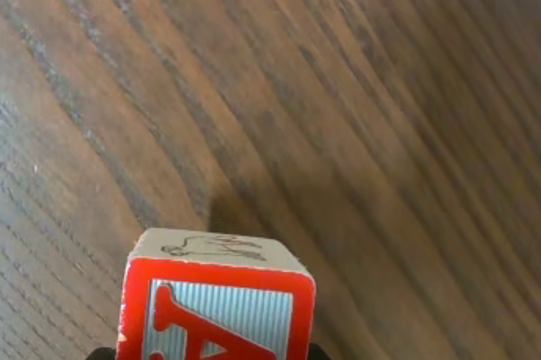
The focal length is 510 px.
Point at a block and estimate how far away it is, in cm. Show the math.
Location: (219, 288)
Opposite edges: (120, 328), (308, 350)
Apparent size = √((308 − 120)² + (350 − 328)²) = 189 px
Actual size ≈ 2.9 cm
Distance from the camera = focal length × actual size ÷ apparent size = 510 × 2.9 ÷ 189 = 7.8 cm
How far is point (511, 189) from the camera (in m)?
0.148
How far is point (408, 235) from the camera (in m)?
0.146
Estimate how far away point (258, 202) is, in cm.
14.0
